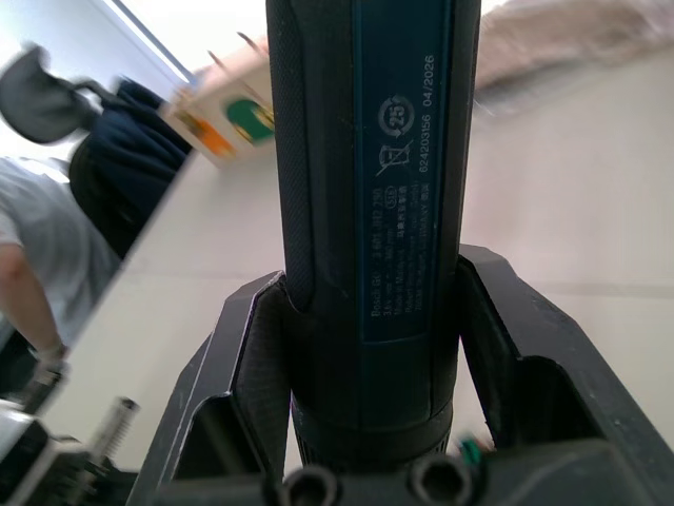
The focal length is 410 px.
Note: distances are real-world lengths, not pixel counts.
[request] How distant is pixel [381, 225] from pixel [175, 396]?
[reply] About 4.1 centimeters.
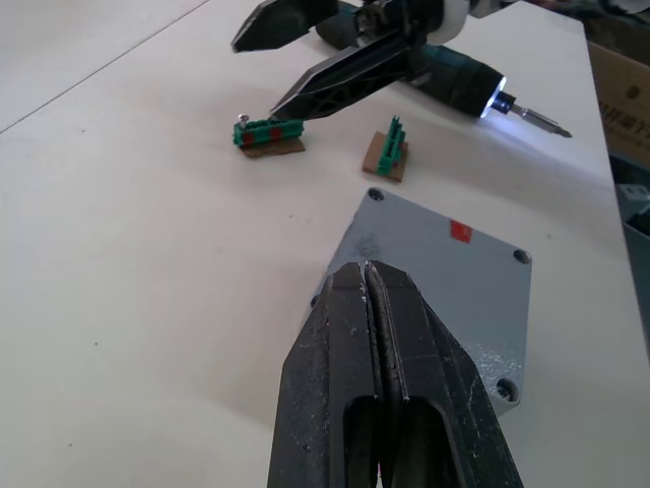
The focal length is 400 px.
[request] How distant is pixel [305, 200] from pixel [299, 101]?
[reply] About 6.0 centimeters.
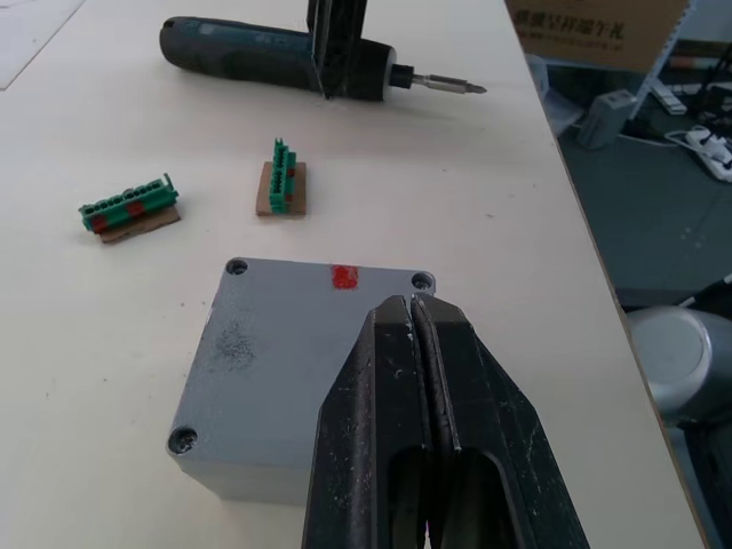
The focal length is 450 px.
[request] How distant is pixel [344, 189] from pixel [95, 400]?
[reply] About 16.9 centimeters.
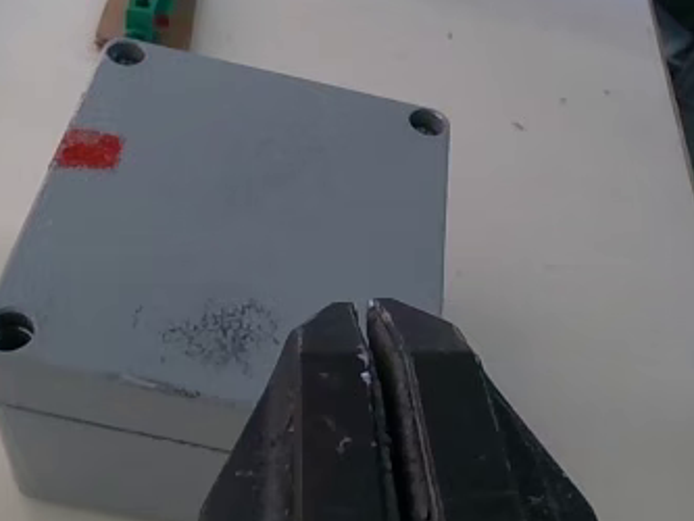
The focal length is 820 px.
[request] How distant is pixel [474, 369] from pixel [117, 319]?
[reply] About 7.1 centimeters.
